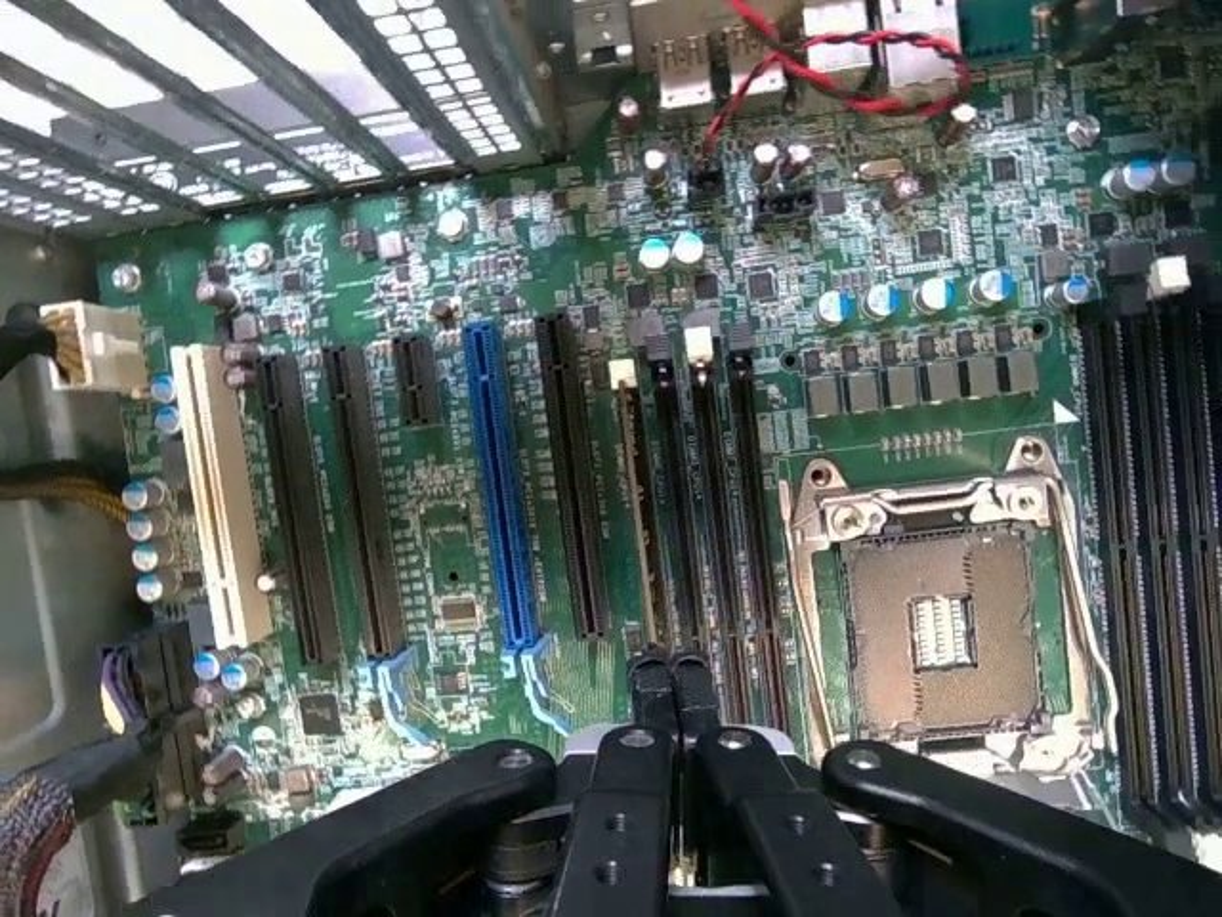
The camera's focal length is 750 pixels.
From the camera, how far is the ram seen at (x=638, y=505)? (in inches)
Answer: Around 8.2 inches.
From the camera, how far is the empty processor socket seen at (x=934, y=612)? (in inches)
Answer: Around 8.1 inches.
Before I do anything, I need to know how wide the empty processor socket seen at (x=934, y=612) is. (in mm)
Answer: Around 47 millimetres.
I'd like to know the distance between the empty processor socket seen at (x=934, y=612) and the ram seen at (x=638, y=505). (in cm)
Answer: Around 8.7 centimetres.
